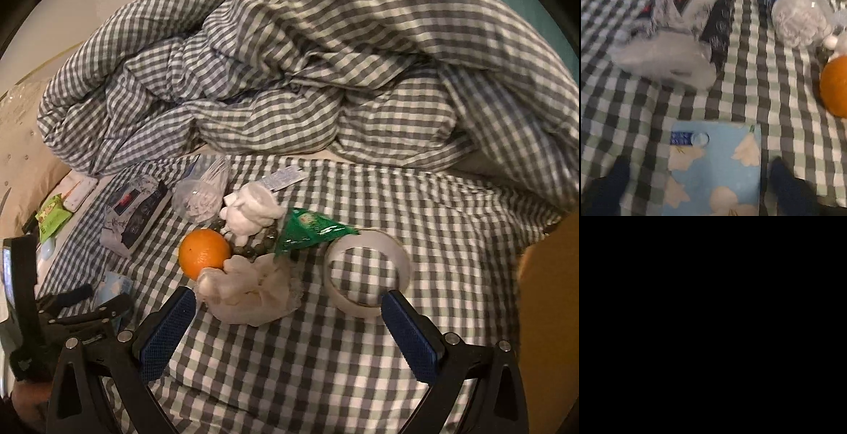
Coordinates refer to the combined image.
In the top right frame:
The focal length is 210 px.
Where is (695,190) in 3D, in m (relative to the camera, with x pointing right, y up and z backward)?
(-0.009, -0.042, -0.103)

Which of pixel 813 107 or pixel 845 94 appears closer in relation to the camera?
pixel 845 94

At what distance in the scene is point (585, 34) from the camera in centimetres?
18.0

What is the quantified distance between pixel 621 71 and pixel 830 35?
8.24 inches

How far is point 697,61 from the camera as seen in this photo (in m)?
0.13

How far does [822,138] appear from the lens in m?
0.15

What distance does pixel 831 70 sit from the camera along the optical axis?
15.2 cm

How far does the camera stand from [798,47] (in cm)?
20.1

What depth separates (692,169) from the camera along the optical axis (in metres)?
0.11

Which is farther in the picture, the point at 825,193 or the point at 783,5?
the point at 783,5

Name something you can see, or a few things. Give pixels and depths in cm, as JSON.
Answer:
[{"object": "light blue tissue pack", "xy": [711, 193], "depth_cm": 10.2}, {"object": "dark-and-white wrapped pack", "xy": [680, 32], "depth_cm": 12.7}]

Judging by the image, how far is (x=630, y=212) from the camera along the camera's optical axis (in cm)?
11.2

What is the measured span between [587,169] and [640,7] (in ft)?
0.59

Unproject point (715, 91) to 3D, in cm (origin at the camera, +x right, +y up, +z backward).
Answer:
(0.1, 1.3, -16.0)

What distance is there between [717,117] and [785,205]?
0.249ft

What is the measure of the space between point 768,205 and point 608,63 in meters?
0.17

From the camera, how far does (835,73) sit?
5.83 inches
